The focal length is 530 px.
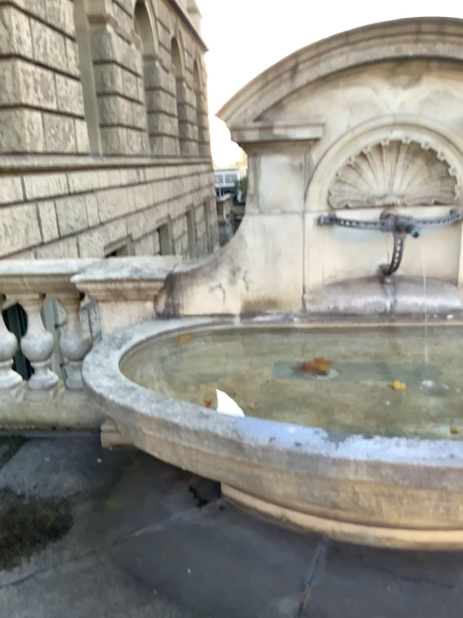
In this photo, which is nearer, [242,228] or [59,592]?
[59,592]

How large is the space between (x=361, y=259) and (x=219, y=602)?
1828 millimetres

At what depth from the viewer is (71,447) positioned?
10.5 ft

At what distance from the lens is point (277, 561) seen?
87.4 inches

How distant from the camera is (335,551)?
2.26m

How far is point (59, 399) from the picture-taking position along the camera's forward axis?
3.42 m

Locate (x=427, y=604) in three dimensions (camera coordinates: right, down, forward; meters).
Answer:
(0.72, 1.09, 1.98)

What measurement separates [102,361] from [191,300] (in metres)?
0.76

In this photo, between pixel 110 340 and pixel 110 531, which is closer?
pixel 110 531

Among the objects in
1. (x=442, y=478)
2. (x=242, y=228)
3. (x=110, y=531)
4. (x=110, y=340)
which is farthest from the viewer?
(x=242, y=228)

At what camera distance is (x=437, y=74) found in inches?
99.5

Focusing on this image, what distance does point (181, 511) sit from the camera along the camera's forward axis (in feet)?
8.43

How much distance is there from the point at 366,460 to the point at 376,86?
1.87 meters

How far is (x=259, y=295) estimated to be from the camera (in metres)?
2.95

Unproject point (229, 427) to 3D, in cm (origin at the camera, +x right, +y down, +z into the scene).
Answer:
(-1, 39, 175)

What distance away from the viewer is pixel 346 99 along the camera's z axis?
8.61 ft

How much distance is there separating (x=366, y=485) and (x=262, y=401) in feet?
4.03

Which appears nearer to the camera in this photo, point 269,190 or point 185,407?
point 185,407

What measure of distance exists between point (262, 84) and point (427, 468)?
6.05 feet

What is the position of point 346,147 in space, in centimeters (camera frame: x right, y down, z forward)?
(59, -83, 273)

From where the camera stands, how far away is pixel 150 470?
2.90 m

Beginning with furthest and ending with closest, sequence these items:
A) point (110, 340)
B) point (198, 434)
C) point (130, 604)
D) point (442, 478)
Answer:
point (110, 340)
point (130, 604)
point (198, 434)
point (442, 478)

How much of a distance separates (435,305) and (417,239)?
372mm
